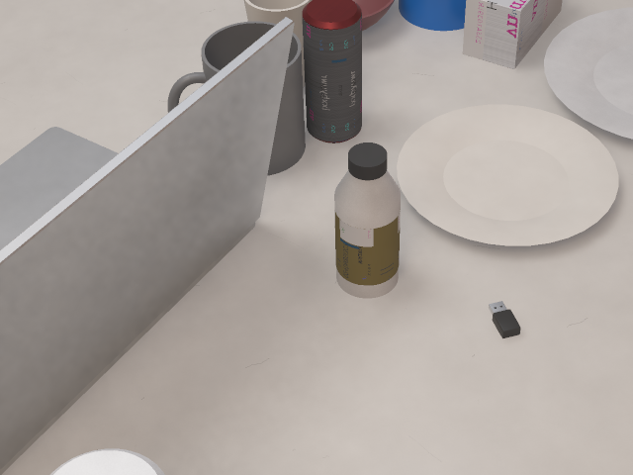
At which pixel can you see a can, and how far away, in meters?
(332, 68), 1.043 meters

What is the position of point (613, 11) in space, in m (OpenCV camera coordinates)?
(0.314, -0.239, 1.231)

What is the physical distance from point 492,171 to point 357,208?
0.707ft

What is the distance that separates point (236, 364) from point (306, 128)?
30.2 cm

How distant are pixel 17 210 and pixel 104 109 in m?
0.171

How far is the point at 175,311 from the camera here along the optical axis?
3.125ft

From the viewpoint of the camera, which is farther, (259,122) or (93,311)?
(259,122)

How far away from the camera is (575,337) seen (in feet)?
3.016

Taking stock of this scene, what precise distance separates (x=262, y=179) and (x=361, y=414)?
223 mm

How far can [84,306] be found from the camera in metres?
0.806

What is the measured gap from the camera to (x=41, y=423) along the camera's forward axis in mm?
850

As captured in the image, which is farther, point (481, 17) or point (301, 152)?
point (481, 17)

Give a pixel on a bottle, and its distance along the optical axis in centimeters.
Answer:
(367,224), 90.0 centimeters

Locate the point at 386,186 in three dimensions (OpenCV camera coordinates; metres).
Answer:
(0.053, -0.039, 0.894)

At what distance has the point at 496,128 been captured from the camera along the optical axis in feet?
3.615

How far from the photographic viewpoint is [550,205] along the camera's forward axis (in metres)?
1.028

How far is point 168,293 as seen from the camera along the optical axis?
931 mm

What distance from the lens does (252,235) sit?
101.6cm

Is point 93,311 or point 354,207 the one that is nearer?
point 93,311
